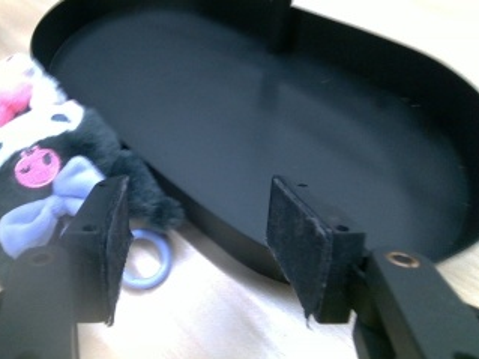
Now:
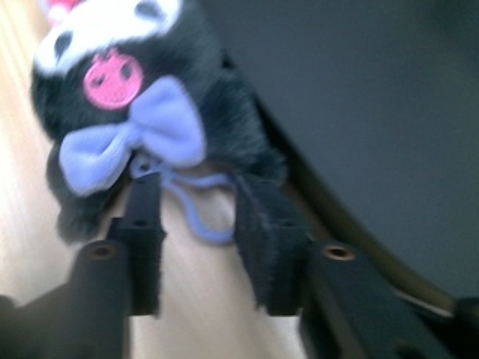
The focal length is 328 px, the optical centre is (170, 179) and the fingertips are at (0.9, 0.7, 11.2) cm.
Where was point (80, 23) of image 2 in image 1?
[9, 134]
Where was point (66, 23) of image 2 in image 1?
out of view
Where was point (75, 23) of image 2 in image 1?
[5, 135]
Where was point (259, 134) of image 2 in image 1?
[155, 188]
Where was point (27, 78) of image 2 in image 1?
out of view
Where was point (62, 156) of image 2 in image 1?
out of view
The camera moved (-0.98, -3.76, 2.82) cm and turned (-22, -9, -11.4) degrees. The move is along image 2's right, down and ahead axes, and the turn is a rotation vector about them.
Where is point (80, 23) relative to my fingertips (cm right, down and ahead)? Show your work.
Match in image 1: (9, 134)
Lens distortion: small
Corrected for the turn = (9, 134) rotated by (22, 9, 11.4) degrees = (76, -31)
Disparity in y = -31 - 23 = -54 px
Pixels from centre = -31 - 179 = -210 px
Depth = (focal length · move down - pixels from centre · move ahead) / disparity = (328 · (-3.76) - (-210) · 2.82) / (-54) = (-1233.28 - (-592.2)) / (-54) = -641.08 / (-54) = 11.9 cm
Right of the camera = (x - centre x) · depth / focal length = (80 - 170) · 11.9 / 328 = -3.3 cm
Down from the camera = (y - centre y) · depth / focal length = (23 - 179) · 11.9 / 328 = -5.7 cm
Offset = (right, down, depth) - fingertips = (-3.3, -5.7, 11.9) - (0.9, 0.7, 11.2) = (-4.2, -6.4, 0.7) cm
Between the fingers? no
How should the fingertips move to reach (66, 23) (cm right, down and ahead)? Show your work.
Match in image 1: out of view, so can't triangulate
Depth ≈ 12.3 cm
Right of the camera = (x - centre x) · depth / focal length = (66 - 170) · 12.3 / 328 = -3.9 cm
Down from the camera = (y - centre y) · depth / focal length = (23 - 179) · 12.3 / 328 = -5.9 cm
Offset = (right, down, depth) - fingertips = (-3.9, -5.9, 12.3) - (0.9, 0.7, 11.2) = (-4.8, -6.6, 1.1) cm
Between the fingers? no
